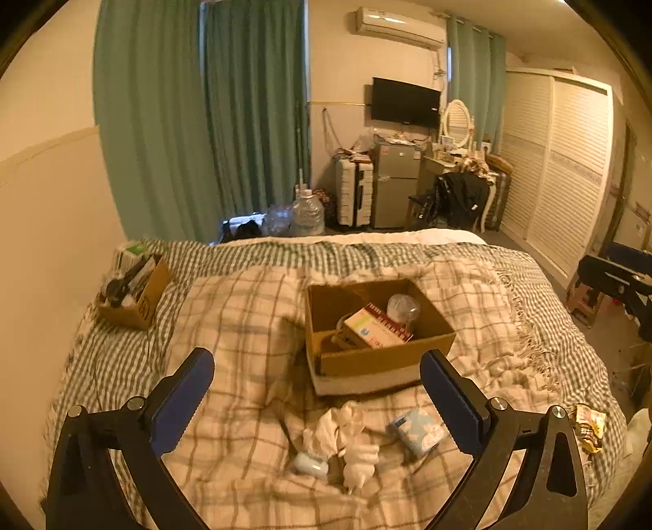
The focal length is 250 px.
The distance from the camera to the box at [379, 363] is 31.5 centimeters.
The depth of the spot at [363, 314] is 43.1 centimeters.
Along the camera's viewing axis, the spot at [243, 135] is 181.7 centimeters out.
The spot at [357, 257] appears at a camera distance of 66.8 centimeters.
The camera's distance to the spot at [505, 228] comes out to 220.5 centimeters.
